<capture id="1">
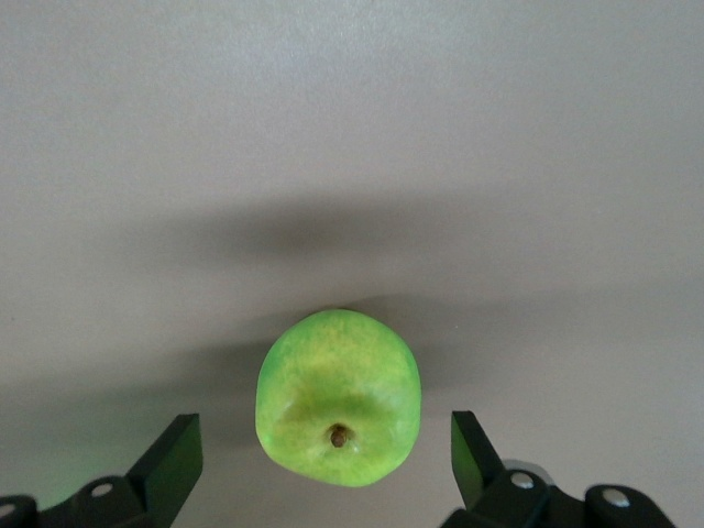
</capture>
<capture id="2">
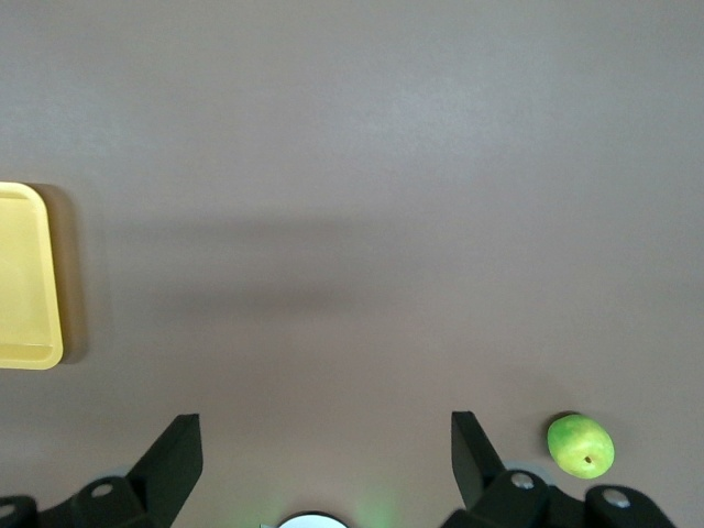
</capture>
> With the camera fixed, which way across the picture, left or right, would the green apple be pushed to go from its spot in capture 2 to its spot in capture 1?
left
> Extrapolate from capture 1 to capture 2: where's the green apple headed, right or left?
right
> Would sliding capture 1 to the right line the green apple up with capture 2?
yes
